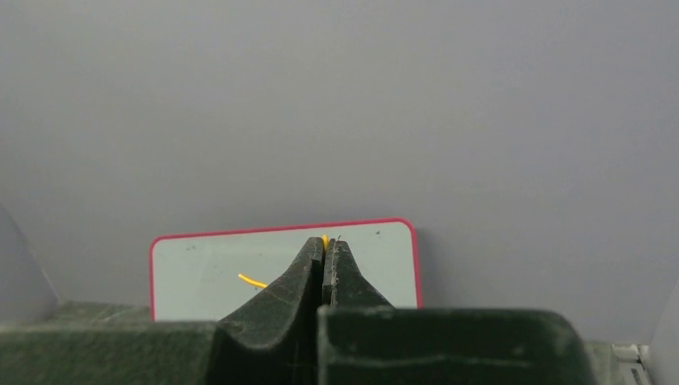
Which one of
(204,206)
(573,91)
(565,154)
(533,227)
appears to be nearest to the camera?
(573,91)

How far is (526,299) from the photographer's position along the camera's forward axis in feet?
2.325

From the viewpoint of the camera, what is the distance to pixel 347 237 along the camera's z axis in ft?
2.095

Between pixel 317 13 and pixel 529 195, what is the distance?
0.382 metres

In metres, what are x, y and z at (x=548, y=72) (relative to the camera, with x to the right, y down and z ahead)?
(0.252, -0.144, 0.514)

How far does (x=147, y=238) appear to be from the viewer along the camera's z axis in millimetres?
818

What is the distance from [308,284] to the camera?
0.099 metres

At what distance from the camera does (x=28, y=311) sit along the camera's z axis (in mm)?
905

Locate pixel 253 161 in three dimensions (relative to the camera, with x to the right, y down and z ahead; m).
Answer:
(-0.134, -0.048, 0.673)

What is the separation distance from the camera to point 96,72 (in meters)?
0.644

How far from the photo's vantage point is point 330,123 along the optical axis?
24.04 inches

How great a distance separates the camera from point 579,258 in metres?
0.645

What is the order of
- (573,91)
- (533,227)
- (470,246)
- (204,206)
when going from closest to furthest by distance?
(573,91) < (533,227) < (470,246) < (204,206)

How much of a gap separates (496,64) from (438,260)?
0.326 meters

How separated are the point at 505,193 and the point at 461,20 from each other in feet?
0.824

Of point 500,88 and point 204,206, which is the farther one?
point 204,206

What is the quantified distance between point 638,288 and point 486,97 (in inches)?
15.70

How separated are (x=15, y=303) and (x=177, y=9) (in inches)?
28.38

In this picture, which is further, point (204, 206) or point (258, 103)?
point (204, 206)

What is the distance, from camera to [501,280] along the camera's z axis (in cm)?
69.9

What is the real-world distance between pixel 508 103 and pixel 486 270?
283mm

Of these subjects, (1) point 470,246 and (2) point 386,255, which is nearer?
(2) point 386,255

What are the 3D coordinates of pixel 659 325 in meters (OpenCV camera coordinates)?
(0.514, 0.214, 0.674)
